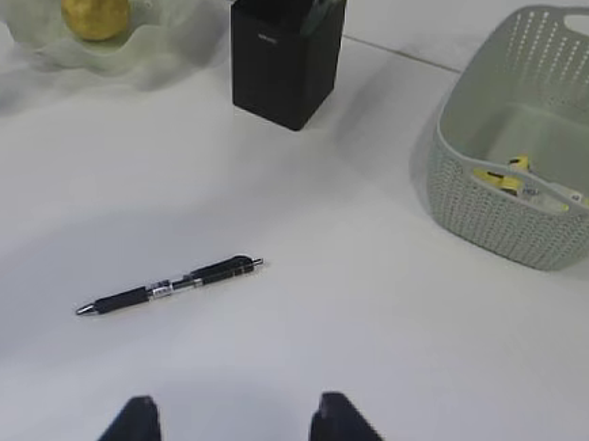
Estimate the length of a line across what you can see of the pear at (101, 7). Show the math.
Physical size ≈ 6.6 cm
Edge pixels: (61, 7), (129, 7)
Apparent size = 129 - 61 = 68 px
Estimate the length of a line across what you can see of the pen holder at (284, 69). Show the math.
Physical size ≈ 9.6 cm
Edge pixels: (232, 44), (337, 60)
Apparent size = sqrt((337 - 232)^2 + (60 - 44)^2) = 106 px
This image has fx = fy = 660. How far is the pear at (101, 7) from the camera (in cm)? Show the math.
Depth = focal length * physical size / apparent size = 660 * 6.6 / 68 = 64.1 cm
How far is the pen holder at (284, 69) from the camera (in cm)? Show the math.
Depth = focal length * physical size / apparent size = 660 * 9.6 / 106 = 59.8 cm
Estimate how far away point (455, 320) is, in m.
0.495
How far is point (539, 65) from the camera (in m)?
0.592
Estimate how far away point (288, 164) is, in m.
0.590
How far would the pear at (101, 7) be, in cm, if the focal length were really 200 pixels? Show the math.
Depth = focal length * physical size / apparent size = 200 * 6.6 / 68 = 19.4 cm
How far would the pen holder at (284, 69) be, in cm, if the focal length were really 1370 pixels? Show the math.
Depth = focal length * physical size / apparent size = 1370 * 9.6 / 106 = 124.1 cm
